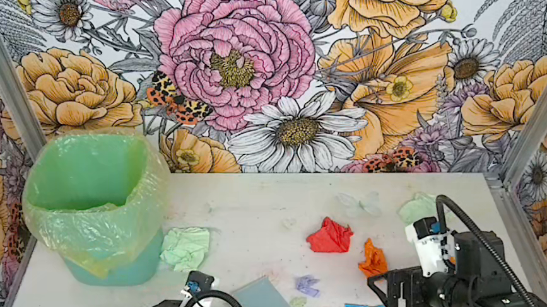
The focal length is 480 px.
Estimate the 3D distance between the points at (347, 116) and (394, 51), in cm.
18.4
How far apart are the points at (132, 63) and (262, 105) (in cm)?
29.8
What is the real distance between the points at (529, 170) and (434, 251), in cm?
62.7
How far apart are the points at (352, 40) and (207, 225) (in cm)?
51.5
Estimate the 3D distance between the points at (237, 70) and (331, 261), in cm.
46.7
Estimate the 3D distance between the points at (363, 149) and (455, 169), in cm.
27.0
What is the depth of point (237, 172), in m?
1.266
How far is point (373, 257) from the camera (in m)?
1.038
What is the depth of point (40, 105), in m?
1.092
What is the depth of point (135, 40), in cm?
97.9
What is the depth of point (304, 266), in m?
1.058
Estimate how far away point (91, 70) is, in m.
1.027
